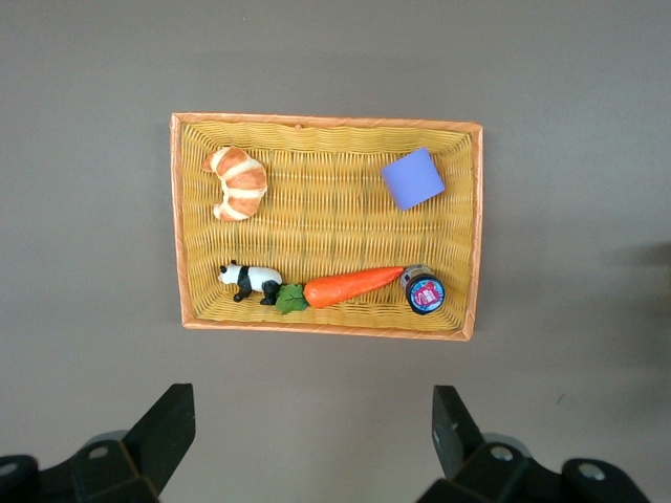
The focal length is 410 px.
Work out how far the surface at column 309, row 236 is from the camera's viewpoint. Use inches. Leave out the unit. 23.1
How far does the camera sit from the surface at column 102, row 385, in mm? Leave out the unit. 636
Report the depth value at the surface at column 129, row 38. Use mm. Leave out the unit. 557
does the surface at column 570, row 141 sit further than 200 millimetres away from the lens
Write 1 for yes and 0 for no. 1
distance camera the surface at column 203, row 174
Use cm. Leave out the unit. 56.4
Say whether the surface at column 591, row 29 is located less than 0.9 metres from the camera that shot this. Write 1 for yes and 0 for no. 1
